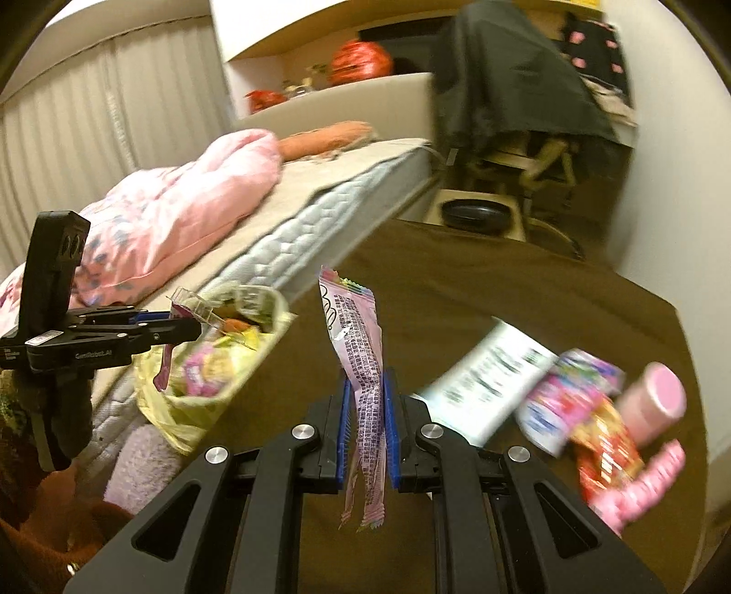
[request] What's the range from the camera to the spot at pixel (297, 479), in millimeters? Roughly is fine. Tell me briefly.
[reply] About 63 mm from the camera.
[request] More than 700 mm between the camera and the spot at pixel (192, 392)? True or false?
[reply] false
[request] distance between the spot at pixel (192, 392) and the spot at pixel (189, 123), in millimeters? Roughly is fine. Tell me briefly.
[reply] About 2647 mm apart.
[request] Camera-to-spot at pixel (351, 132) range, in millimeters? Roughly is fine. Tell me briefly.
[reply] Maybe 1081 mm.
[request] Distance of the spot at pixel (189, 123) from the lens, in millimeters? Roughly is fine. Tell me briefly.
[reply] Estimated at 1754 mm.
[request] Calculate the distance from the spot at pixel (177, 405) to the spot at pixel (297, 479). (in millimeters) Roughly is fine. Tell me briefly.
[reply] That's roughly 295 mm.
